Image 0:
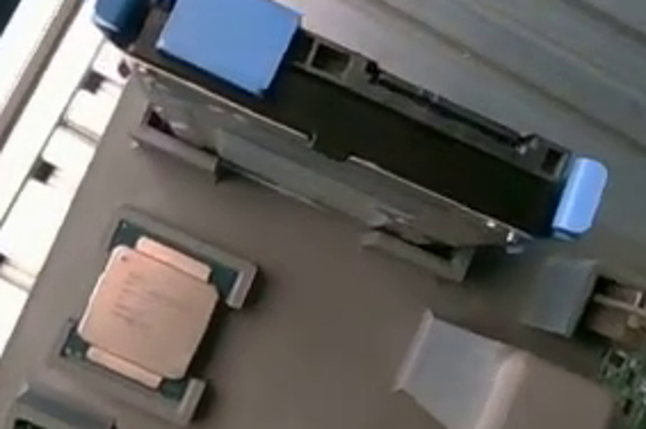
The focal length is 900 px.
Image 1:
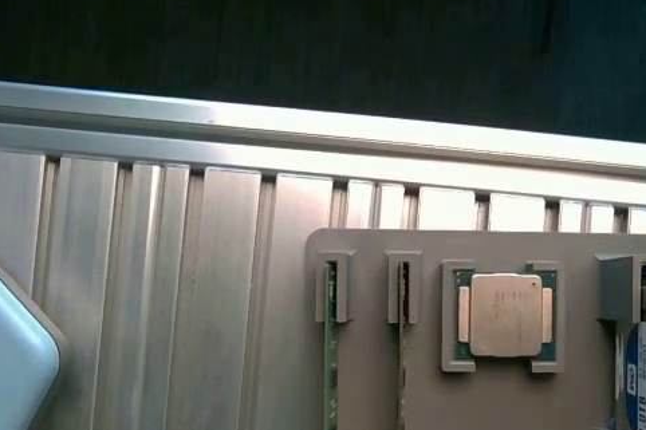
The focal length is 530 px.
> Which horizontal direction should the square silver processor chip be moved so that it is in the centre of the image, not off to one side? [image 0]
right
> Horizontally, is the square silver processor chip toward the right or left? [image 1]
right
